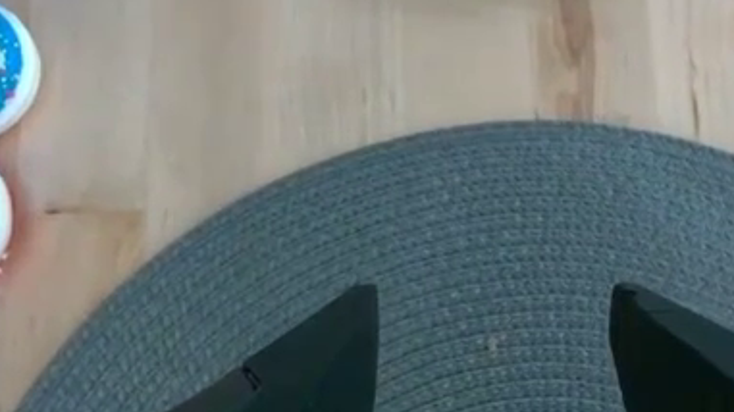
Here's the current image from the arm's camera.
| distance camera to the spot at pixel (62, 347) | 20.8 centimetres |
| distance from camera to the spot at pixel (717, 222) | 19.5 centimetres |
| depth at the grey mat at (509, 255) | 20.0 centimetres |
